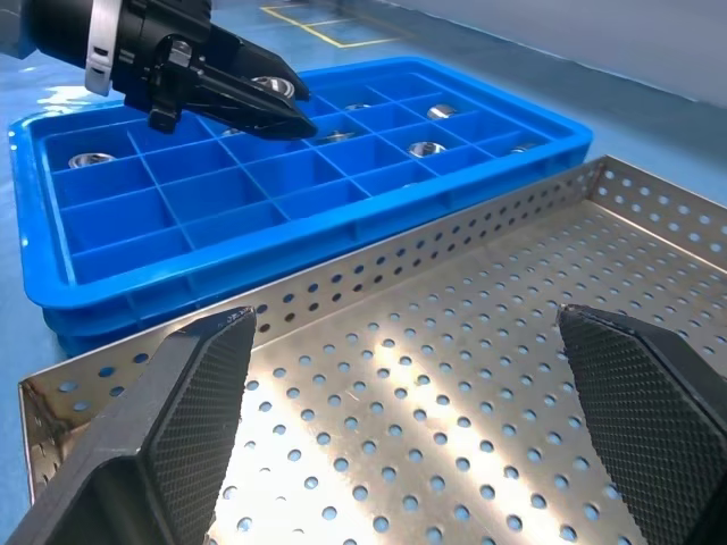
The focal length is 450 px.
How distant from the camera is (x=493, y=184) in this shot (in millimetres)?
325

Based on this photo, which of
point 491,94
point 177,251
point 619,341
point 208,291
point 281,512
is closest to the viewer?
point 619,341

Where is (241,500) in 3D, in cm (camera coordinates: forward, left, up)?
(19.3, 5.0, -10.0)

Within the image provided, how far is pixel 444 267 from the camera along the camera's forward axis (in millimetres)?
315

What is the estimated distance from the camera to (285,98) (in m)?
0.28

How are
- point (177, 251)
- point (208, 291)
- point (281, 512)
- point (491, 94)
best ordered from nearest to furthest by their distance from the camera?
1. point (281, 512)
2. point (208, 291)
3. point (177, 251)
4. point (491, 94)

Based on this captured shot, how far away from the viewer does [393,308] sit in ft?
0.93

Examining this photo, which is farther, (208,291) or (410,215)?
(410,215)

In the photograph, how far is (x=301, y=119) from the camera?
0.945 ft

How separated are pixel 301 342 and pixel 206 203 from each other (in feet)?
0.44

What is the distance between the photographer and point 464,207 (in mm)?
317

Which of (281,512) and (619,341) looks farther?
(281,512)

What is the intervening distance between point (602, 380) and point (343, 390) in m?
0.17

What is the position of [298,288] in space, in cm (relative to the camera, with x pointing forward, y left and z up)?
(24.5, 3.2, -1.0)

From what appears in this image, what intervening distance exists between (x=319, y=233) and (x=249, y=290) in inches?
1.97

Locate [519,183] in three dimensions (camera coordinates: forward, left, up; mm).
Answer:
(342, -125, 67)

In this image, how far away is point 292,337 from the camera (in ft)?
0.85

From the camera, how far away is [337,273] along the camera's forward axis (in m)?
0.26

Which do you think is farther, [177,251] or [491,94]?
[491,94]

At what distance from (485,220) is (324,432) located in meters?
0.19

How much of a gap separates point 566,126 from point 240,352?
382 mm

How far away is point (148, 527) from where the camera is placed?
0.197ft

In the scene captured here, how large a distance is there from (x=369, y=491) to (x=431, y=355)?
0.09m
